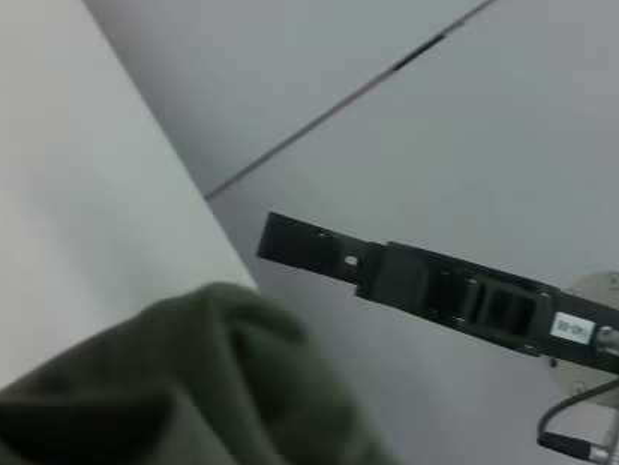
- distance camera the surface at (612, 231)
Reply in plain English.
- 678mm, roughly.
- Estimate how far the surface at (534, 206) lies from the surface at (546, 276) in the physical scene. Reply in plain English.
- Just about 54mm.
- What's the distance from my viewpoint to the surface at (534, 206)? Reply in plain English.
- That's 690mm.
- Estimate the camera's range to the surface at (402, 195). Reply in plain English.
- Looks like 714mm.
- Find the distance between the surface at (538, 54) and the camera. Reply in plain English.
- 668mm or so.
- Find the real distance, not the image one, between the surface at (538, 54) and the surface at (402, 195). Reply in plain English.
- My estimate is 143mm.
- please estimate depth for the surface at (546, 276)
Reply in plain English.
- It's about 696mm away.
